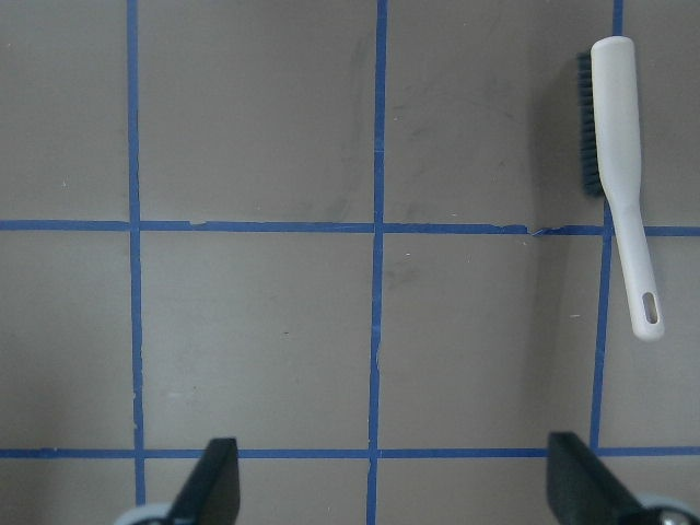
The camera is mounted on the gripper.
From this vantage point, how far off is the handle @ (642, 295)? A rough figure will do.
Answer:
approx. 18 in
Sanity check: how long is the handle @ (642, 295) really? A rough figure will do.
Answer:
approx. 5 in
